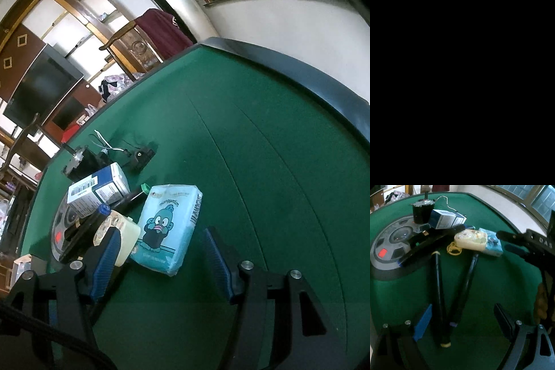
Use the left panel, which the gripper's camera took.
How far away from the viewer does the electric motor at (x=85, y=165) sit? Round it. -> Approximately 9 in.
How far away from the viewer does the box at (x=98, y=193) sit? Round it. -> Approximately 7 in.
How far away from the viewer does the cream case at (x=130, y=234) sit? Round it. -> Approximately 5 in.
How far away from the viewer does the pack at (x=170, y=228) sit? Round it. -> Approximately 5 in.
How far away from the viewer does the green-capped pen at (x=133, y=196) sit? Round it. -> Approximately 7 in.
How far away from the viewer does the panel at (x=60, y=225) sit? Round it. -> Approximately 10 in.
